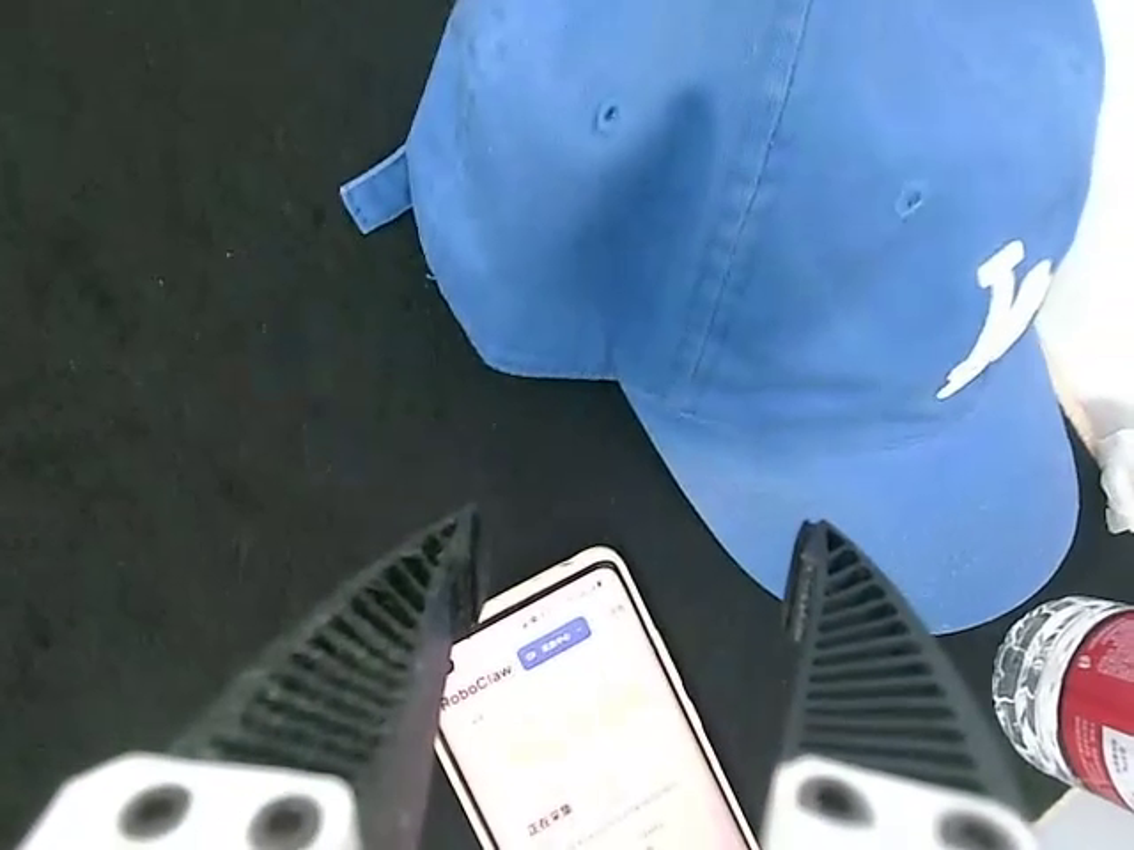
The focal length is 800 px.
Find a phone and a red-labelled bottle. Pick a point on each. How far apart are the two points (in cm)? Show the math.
Phone: at (585, 710), depth ≈ 23.7 cm
Red-labelled bottle: at (1072, 680), depth ≈ 24.2 cm
Offset in the image plane ≈ 14.7 cm
Depth offset = 24.2 − 23.7 = 0.5 cm
Straight-line distance = √(offset in the image plane² + depth offset²) = √(14.7² + 0.5²) = 14.7 cm
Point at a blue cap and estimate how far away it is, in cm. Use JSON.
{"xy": [762, 266], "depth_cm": 17.5}
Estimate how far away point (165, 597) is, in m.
0.227
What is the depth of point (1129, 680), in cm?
22.6
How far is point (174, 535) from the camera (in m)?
0.228
